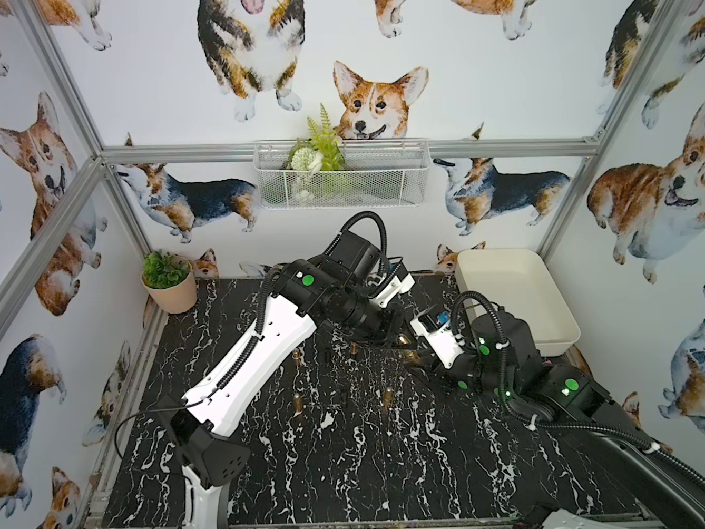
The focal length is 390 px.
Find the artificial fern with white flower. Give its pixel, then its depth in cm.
(320, 150), 83.1 cm
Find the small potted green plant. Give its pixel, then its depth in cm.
(169, 279), 105.2 cm
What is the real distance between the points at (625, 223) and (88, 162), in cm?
124.3
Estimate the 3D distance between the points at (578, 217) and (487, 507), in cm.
78.7
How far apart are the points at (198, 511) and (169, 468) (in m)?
0.343
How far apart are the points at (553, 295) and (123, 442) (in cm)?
118.3
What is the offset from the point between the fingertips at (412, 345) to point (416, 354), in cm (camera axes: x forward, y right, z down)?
0.3, 0.8, 1.7
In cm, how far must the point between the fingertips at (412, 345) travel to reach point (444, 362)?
8.8
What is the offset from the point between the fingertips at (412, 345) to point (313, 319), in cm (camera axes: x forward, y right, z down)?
-17.3, -16.2, -4.9
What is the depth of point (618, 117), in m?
0.881
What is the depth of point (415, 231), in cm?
115.1
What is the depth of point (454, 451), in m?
0.888
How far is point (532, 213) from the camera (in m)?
1.115
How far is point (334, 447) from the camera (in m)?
0.898
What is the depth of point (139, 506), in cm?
81.9
